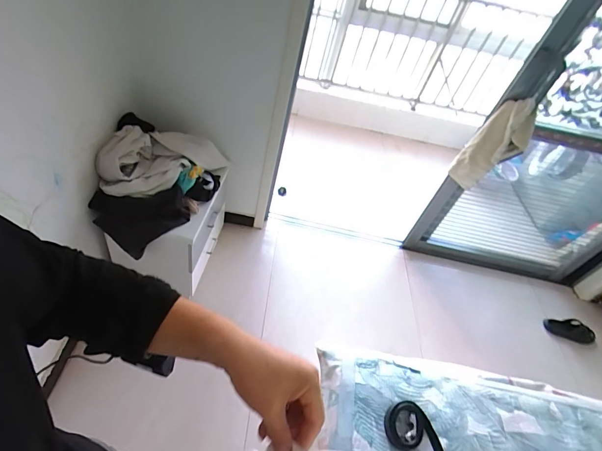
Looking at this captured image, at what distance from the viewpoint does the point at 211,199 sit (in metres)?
1.495

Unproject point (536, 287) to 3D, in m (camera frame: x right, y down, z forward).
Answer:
(1.325, 0.354, 2.159)

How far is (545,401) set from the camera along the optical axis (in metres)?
1.259

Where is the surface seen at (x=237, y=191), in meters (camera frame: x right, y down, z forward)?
(-0.373, -0.193, 1.988)

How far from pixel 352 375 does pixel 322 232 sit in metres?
1.159

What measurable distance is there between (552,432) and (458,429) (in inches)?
12.50

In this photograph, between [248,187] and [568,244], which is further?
[568,244]

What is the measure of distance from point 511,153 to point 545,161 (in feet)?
3.551

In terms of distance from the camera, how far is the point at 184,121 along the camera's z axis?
59.46 inches

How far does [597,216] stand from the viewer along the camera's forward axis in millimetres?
2287

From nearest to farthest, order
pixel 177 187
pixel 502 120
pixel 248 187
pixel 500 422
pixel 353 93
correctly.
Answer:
pixel 500 422 < pixel 177 187 < pixel 502 120 < pixel 248 187 < pixel 353 93

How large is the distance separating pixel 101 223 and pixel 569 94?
1976 mm

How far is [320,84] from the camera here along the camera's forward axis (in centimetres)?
267.9

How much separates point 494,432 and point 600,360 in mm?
1248

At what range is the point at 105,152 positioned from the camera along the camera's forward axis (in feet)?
4.122

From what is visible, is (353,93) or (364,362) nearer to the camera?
(364,362)

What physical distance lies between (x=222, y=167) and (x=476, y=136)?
1.164 meters

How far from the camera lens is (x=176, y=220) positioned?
1356 millimetres

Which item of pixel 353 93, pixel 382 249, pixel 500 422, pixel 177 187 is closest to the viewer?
pixel 500 422

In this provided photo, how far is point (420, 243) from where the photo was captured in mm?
2196

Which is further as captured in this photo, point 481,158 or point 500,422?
point 481,158

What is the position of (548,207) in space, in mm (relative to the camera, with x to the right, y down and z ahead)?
(1524, -112, 2371)

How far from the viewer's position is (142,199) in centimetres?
132.3
